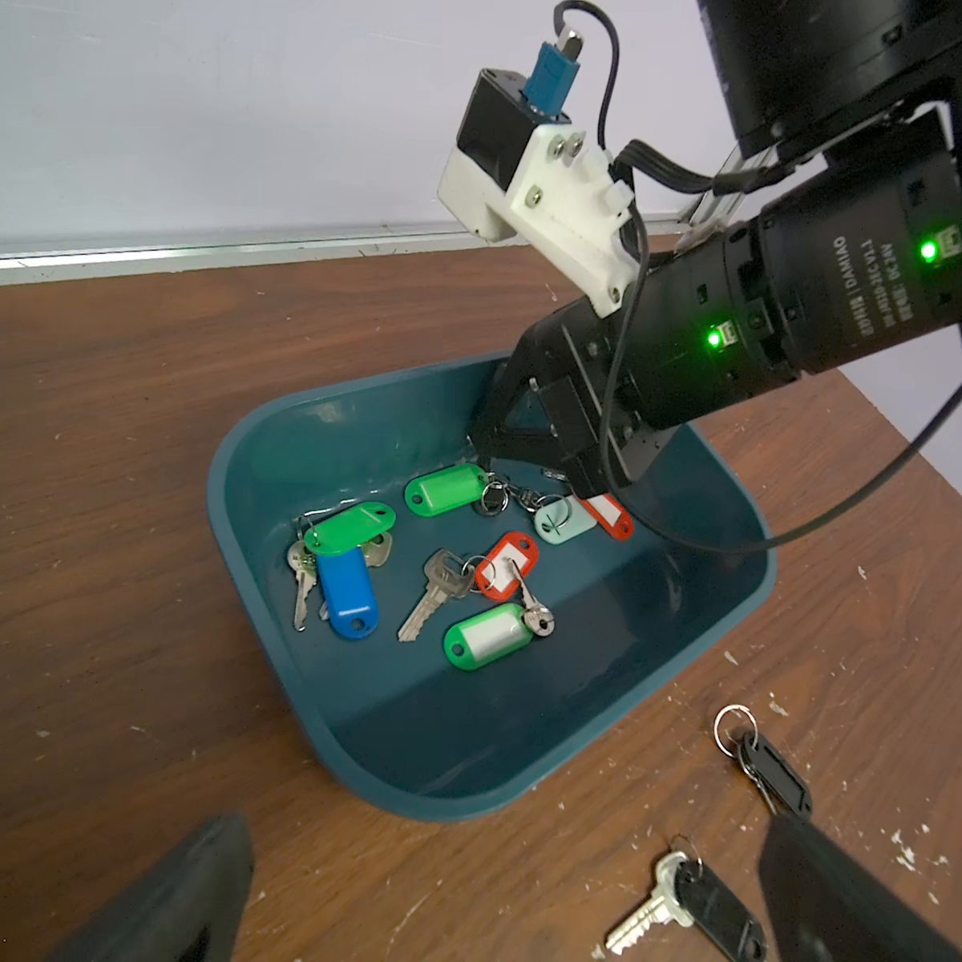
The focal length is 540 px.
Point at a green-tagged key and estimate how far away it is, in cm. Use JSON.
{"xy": [336, 535], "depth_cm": 25.7}
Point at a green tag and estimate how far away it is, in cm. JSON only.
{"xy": [480, 639], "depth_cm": 26.0}
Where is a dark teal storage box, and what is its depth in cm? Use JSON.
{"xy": [438, 739], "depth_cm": 23.7}
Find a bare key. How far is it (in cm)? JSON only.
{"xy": [448, 572], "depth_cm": 28.0}
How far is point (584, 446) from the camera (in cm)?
20.7
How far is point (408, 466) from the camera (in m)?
0.299
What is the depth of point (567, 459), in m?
0.217
